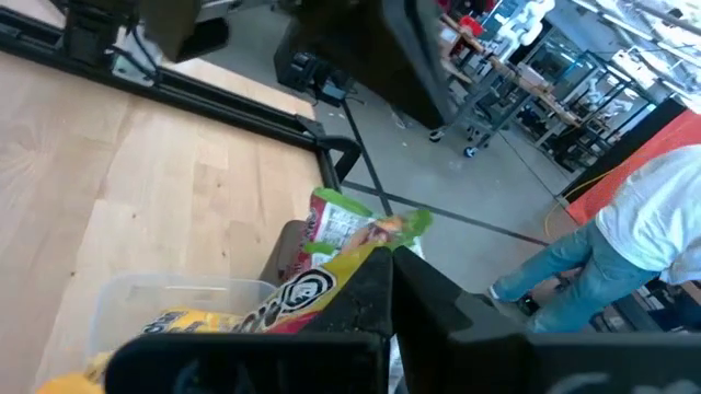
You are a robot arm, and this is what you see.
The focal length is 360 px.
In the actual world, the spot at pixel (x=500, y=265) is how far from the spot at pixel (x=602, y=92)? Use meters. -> 3.555
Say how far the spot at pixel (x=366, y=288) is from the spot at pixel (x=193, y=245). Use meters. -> 0.361
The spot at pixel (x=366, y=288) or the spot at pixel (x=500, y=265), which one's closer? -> spot at pixel (x=366, y=288)
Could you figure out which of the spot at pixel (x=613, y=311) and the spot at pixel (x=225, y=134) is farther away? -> spot at pixel (x=613, y=311)
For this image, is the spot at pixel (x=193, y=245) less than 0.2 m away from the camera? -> No.
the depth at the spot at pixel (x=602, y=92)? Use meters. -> 4.627
